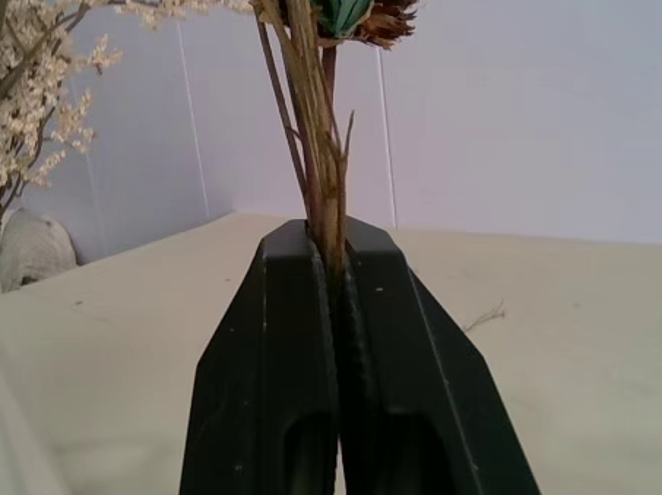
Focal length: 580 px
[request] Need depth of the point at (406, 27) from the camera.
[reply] 102 millimetres
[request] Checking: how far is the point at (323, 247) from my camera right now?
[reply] 86 millimetres
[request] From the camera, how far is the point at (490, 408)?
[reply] 65 millimetres
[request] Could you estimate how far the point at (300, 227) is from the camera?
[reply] 88 millimetres
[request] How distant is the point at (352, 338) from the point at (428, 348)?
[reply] 9 millimetres
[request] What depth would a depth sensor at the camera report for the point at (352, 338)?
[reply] 70 millimetres
